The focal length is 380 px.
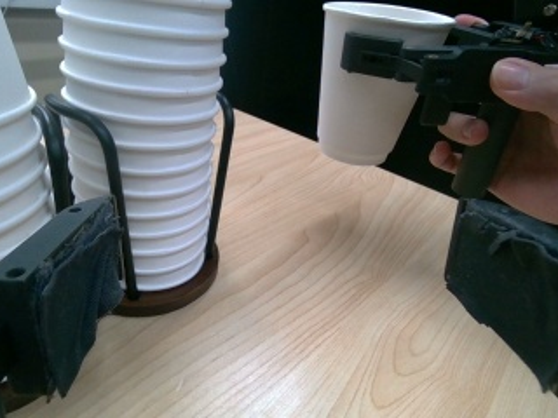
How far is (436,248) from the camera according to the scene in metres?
0.362

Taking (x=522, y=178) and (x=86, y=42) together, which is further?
(x=522, y=178)

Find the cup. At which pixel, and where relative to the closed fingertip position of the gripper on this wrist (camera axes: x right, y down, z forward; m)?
[363,82], offset (0.059, -0.096, 0.157)

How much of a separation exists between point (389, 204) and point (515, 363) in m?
0.198

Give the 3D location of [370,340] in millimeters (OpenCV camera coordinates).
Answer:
(59, 86, 253)

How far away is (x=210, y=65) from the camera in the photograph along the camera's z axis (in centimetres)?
19.0

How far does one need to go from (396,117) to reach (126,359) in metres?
0.245

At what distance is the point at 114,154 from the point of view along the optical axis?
0.596ft

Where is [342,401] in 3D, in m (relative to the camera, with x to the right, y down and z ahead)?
(0.035, 0.106, 0.212)

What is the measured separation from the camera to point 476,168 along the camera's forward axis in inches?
10.82

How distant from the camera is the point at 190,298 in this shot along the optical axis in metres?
0.250

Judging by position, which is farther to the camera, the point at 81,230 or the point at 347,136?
the point at 347,136

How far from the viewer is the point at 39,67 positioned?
1384mm

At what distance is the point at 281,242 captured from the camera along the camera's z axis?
1.081 feet

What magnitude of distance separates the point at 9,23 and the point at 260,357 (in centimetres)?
158.1

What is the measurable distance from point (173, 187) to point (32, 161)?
7.5 cm

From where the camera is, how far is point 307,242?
0.336m

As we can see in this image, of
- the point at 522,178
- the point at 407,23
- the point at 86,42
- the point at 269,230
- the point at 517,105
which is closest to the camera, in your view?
the point at 86,42
